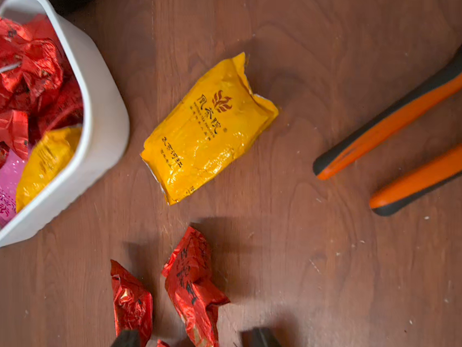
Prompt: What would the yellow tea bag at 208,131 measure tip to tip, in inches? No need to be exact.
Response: 4 in

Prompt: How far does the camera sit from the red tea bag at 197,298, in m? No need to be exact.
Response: 0.19 m

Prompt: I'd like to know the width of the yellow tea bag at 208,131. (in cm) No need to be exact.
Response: 6 cm

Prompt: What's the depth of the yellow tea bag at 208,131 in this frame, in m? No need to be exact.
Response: 0.20 m

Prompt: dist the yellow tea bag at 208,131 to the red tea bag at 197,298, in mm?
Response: 107 mm

